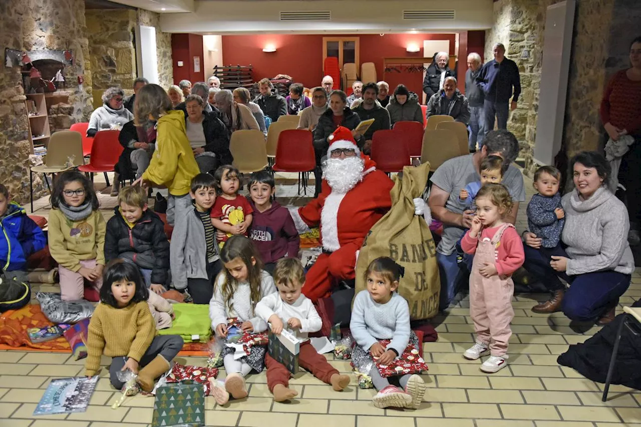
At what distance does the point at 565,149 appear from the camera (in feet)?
24.2

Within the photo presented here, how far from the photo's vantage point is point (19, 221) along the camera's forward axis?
4559 millimetres

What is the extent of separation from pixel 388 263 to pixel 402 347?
0.45 m

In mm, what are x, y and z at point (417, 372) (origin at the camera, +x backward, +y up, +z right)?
(-3270, -844, 515)

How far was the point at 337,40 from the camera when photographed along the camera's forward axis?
16.5m

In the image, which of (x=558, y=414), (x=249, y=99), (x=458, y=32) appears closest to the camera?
(x=558, y=414)

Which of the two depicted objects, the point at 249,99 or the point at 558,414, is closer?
the point at 558,414

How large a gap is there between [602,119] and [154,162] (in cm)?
425

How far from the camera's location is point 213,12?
12.5 m

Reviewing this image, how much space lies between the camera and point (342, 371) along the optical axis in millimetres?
3537

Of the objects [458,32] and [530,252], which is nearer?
[530,252]

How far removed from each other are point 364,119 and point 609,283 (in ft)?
14.2

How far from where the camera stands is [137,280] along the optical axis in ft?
10.8

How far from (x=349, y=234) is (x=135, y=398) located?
5.37 ft

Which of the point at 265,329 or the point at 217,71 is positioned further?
the point at 217,71

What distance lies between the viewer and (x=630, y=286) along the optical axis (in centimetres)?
484

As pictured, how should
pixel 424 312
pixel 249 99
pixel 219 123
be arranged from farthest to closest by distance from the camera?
pixel 249 99 > pixel 219 123 > pixel 424 312

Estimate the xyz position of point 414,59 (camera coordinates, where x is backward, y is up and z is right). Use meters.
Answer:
(-15.23, 3.81, 2.34)

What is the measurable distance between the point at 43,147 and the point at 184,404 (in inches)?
258

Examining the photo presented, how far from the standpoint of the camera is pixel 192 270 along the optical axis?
4.35 m

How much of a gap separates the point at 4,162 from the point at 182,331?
15.9 ft

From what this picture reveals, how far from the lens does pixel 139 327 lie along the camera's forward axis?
11.0 feet

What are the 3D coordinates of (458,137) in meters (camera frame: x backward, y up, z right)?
(-7.49, 0.93, 1.69)
